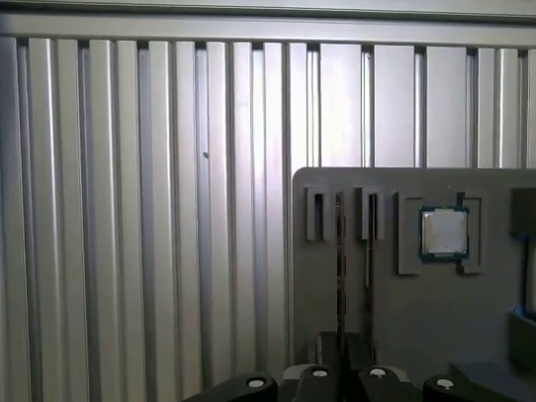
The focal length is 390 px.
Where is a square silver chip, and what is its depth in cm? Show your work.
Pixel: (444, 226)
Edge pixels: (421, 232), (467, 232)
Size in pixels = 467 − 421 = 46 px
True size ≈ 3.3 cm
Depth = focal length × true size ÷ size in pixels = 390 × 3.3 ÷ 46 = 28.0 cm
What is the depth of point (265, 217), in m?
0.280
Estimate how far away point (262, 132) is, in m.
0.277
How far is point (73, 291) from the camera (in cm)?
27.2
